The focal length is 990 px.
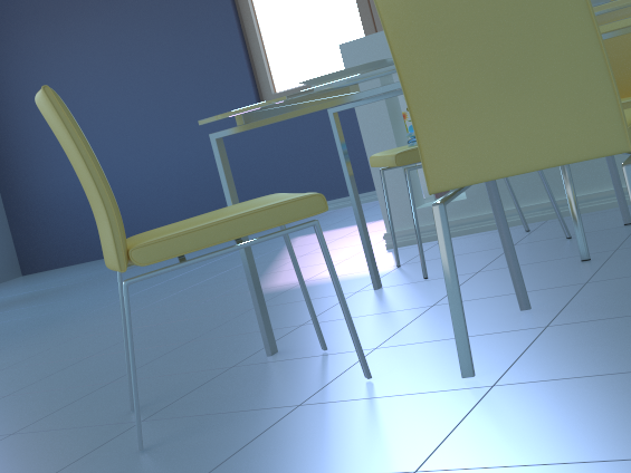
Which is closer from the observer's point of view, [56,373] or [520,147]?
[520,147]

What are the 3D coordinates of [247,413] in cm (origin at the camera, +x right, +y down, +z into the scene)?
(-13, 34, 194)

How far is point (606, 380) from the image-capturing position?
158cm

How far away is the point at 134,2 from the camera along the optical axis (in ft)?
22.2

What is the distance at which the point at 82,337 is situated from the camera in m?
3.54

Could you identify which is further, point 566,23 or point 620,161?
point 620,161

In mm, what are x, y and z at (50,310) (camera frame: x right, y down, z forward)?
(-1255, 351, 4702)

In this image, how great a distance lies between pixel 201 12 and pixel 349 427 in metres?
5.24

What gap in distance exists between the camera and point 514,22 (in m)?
1.62

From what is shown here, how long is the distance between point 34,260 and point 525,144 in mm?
6534

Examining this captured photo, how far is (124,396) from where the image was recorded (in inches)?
93.4

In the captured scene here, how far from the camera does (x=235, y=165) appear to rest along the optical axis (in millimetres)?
6649

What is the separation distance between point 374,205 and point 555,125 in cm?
423

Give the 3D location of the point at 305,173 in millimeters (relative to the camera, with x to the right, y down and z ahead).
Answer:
(-65, -410, 6413)

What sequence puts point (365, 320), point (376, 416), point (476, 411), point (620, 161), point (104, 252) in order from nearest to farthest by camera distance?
point (476, 411) → point (376, 416) → point (104, 252) → point (365, 320) → point (620, 161)

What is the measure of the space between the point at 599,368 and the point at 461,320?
9.8 inches

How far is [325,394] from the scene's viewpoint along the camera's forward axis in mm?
1927

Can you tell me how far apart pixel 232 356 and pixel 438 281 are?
66 centimetres

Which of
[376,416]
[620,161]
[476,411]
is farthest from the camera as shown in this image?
[620,161]

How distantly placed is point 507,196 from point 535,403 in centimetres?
204

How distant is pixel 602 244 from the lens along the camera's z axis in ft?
8.99

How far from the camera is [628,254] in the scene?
251 cm
